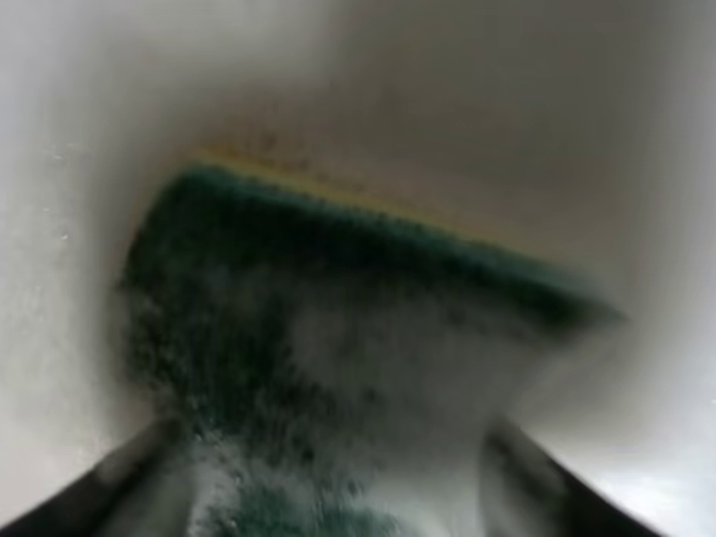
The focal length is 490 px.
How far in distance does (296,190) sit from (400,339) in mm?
31

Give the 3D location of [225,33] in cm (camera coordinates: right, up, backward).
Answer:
(-1.9, 3.3, -6.7)

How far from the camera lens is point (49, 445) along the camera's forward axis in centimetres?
8.4

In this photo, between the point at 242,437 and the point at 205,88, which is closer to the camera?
the point at 205,88

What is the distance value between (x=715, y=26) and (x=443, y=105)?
0.04m

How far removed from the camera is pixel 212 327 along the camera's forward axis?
8.3cm

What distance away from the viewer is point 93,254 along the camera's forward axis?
76 millimetres

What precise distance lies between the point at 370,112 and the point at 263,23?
20mm

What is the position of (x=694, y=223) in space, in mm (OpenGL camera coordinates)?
(53, 7, -79)

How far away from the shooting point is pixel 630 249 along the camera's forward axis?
79 millimetres

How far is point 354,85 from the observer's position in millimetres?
70

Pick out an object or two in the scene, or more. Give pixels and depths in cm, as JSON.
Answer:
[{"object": "green sponge", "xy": [345, 343], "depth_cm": 8.4}]

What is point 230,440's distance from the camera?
9.0 centimetres

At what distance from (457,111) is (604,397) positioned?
57 mm

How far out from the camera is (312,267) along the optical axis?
0.08 meters

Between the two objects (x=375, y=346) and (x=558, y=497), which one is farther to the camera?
(x=375, y=346)

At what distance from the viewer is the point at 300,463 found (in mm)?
93

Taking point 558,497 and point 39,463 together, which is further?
point 39,463
